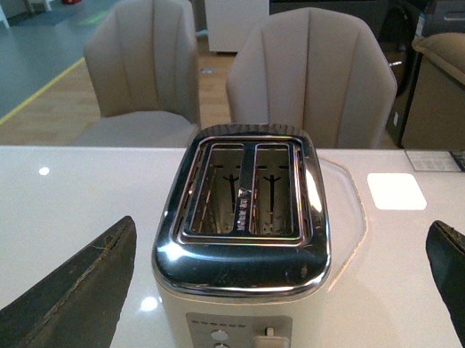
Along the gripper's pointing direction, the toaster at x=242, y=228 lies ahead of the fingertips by 15.9 centimeters.
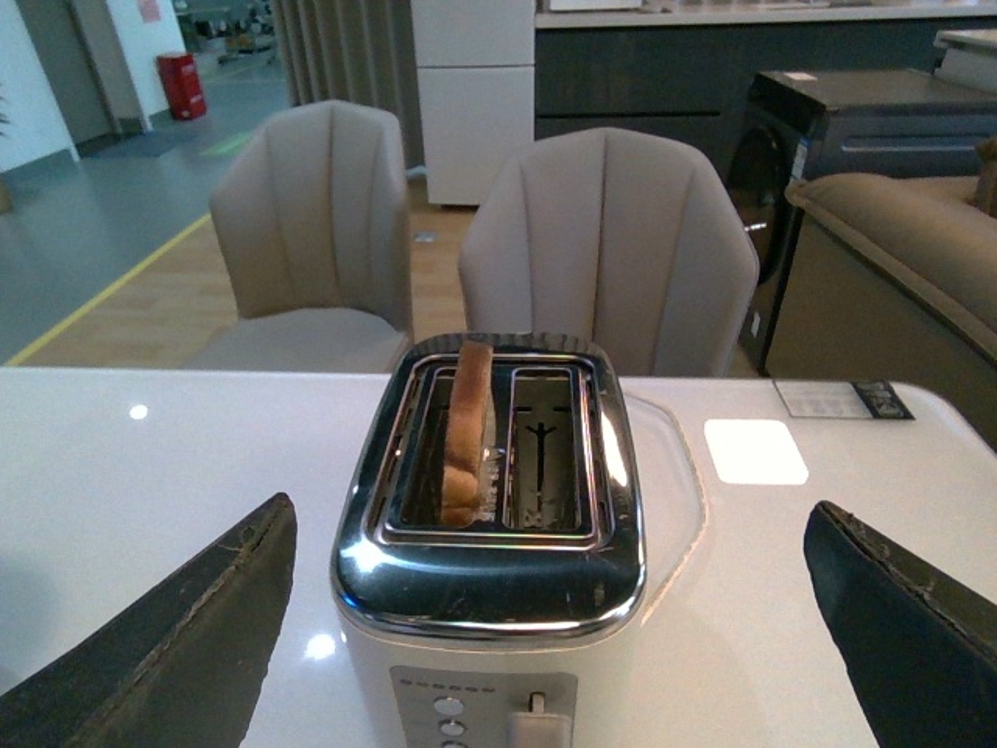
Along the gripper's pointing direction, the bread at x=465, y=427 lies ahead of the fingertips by 19.1 centimeters.
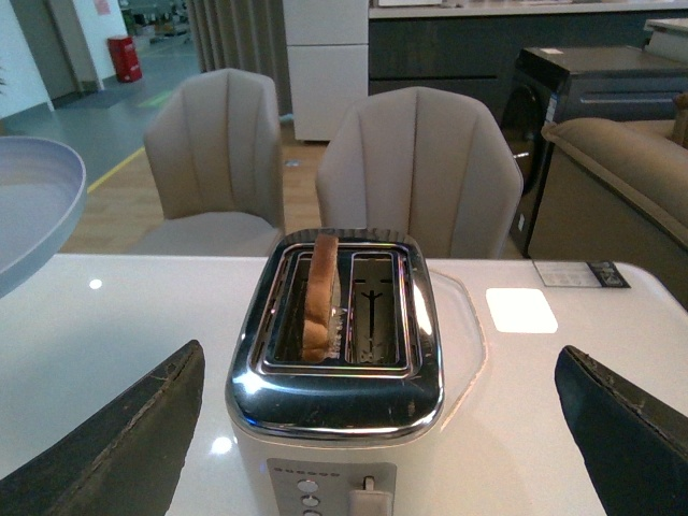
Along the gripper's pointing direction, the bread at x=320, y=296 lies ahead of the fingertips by 19.0 centimeters.
